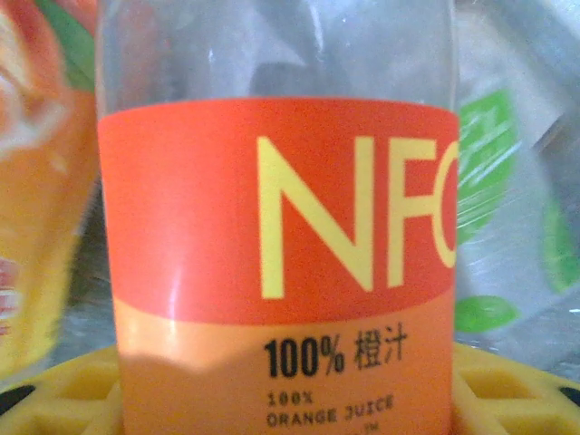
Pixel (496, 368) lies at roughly 6.7 cm from the camera.
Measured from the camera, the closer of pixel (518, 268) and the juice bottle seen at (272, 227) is the juice bottle seen at (272, 227).
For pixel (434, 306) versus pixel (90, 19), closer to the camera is pixel (434, 306).
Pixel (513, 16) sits 11.9 cm from the camera.
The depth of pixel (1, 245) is 9.7 cm.
